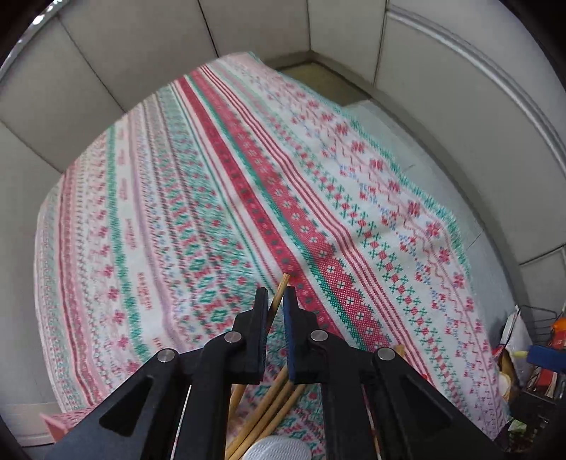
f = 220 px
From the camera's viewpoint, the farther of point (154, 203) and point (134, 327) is point (154, 203).
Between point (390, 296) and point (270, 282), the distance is 9.9 cm.
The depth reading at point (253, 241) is 18.6 cm.
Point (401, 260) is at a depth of 16.2 cm.
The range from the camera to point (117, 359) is 16.0 cm.
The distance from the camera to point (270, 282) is 16.9 cm.
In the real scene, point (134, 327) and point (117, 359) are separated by 5.0 cm, point to point.
